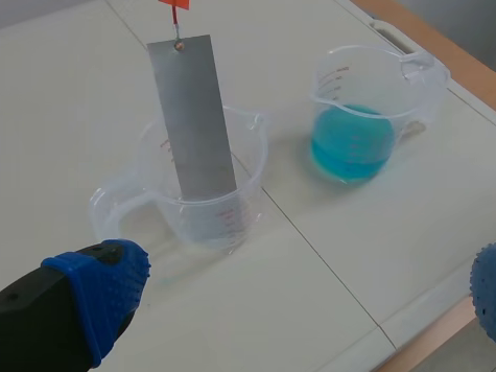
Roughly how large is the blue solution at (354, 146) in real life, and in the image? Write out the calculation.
Real size ≈ 7.0 cm
Opposite edges: (312, 136), (388, 155)
Size in pixels = √((388 − 312)² + (155 − 136)²) = 78 px
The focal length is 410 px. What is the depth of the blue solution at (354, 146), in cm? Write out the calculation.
Depth = focal length × real size ÷ size in pixels = 410 × 7.0 ÷ 78 = 36.8 cm
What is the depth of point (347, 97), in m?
0.395
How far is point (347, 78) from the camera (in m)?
0.377
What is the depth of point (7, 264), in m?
0.327
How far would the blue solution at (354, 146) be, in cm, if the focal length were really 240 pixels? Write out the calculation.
Depth = focal length × real size ÷ size in pixels = 240 × 7.0 ÷ 78 = 21.5 cm
